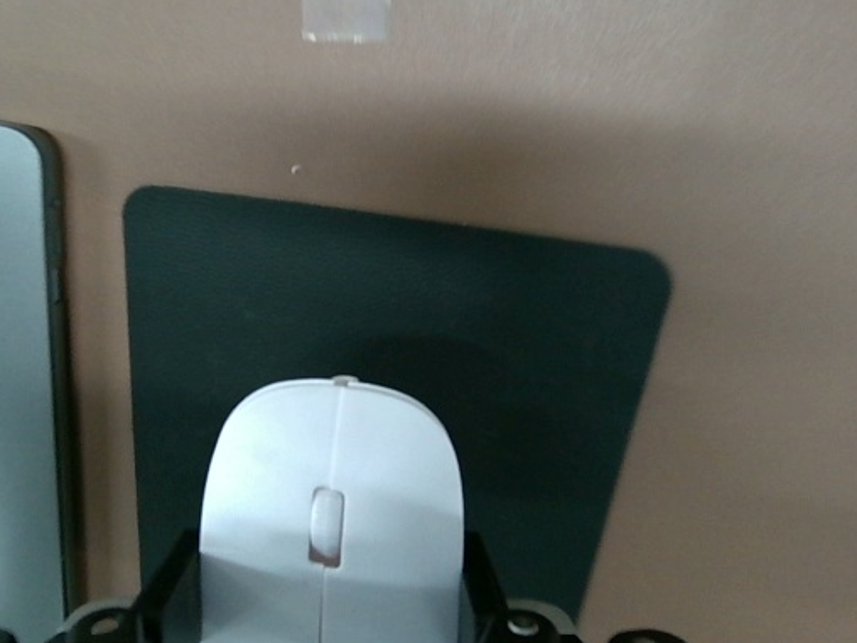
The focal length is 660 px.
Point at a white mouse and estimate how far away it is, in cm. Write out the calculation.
Position in the image: (333, 495)
Edge pixels: (201, 544), (461, 548)
Span in the image = sqrt((461 - 201)**2 + (548 - 544)**2) = 260 px
Physical span ~ 5.5 cm
Depth = focal length * physical span / span in the image = 660 * 5.5 / 260 = 14.0 cm
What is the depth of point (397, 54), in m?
0.172
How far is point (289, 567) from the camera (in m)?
0.136
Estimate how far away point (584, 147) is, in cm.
17.2
